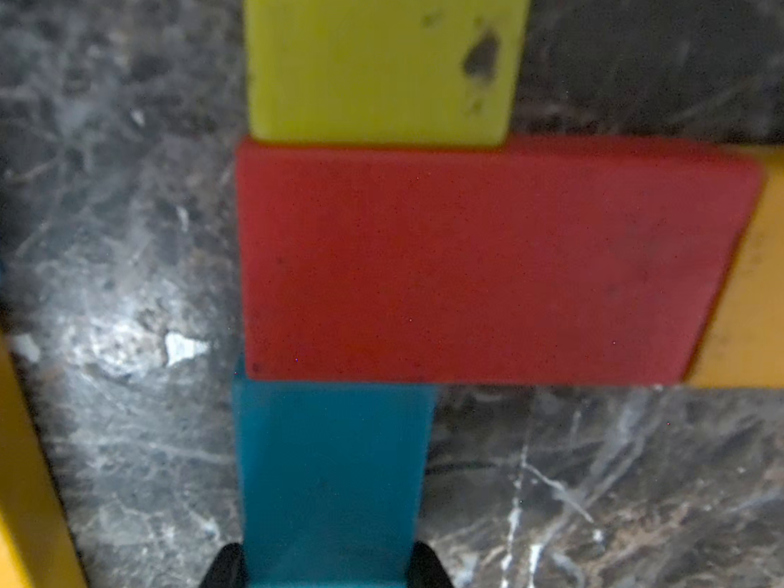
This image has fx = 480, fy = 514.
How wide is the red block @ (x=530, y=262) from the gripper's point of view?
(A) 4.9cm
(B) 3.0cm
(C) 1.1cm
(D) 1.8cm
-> (B)
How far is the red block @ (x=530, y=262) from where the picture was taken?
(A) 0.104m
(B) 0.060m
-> (B)
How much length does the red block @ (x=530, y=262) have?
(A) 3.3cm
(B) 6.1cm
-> (B)
